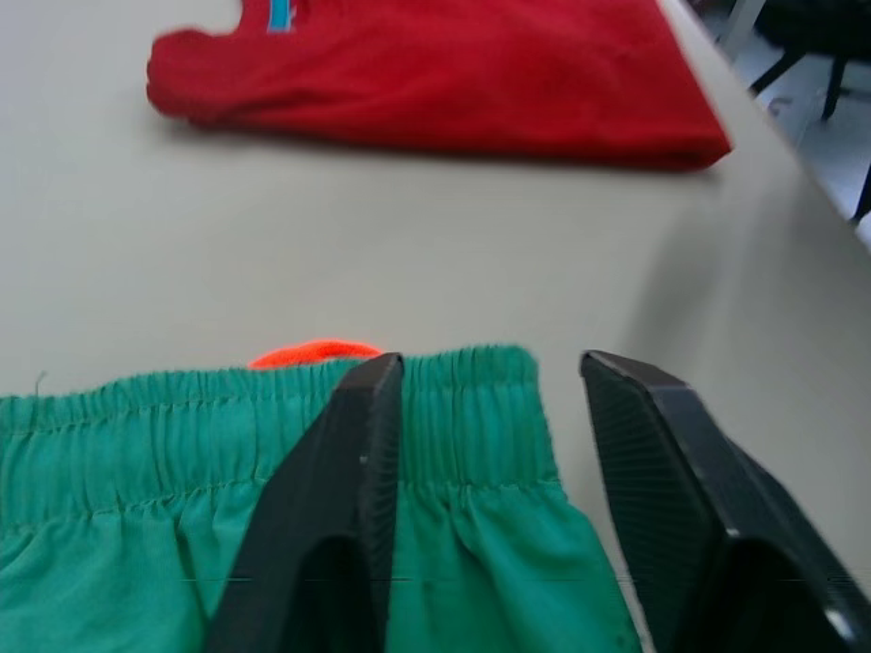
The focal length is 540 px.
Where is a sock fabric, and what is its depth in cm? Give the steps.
Position in the image: (585, 80)
Edges: (153, 48), (697, 87)
Span in the image = sqrt((697 - 153)^2 + (87 - 48)^2) = 545 px
True span: about 24.1 cm
Depth = focal length * true span / span in the image = 540 * 24.1 / 545 = 23.9 cm
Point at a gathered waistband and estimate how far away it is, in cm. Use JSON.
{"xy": [165, 436], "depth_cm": 10.1}
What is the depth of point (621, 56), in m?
0.23
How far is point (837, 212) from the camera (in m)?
0.21
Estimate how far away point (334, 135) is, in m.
0.21
